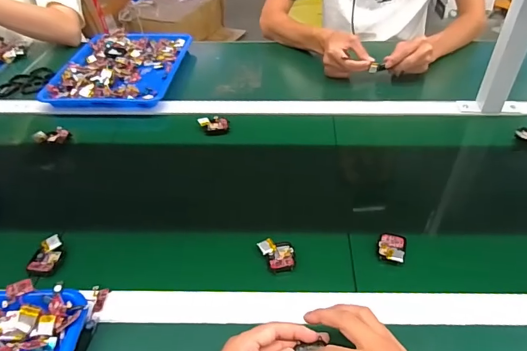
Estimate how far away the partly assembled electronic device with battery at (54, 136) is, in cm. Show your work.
Edge pixels: (32, 136), (72, 136)
Actual size ≈ 7.3 cm
Size in the image = 72 - 32 = 40 px
Focal length ≈ 390 px
Depth = focal length * actual size / size in the image = 390 * 7.3 / 40 = 71.2 cm
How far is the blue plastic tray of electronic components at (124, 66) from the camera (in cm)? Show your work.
Edge pixels: (38, 99), (191, 38)
Actual size ≈ 37.4 cm
Size in the image = sqrt((191 - 38)^2 + (99 - 38)^2) = 165 px
Depth = focal length * actual size / size in the image = 390 * 37.4 / 165 = 88.4 cm
